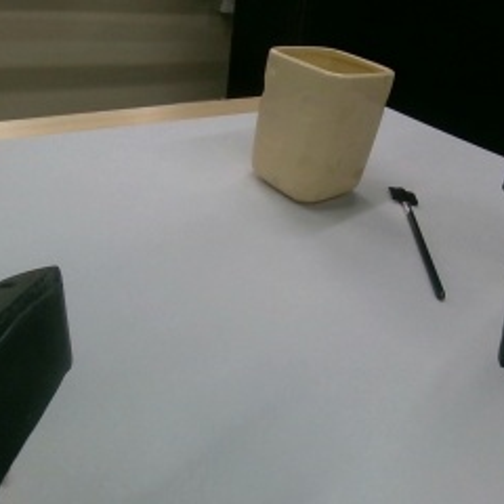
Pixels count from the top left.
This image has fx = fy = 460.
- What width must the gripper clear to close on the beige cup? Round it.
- roughly 10 cm
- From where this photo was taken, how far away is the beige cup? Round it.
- roughly 33 cm
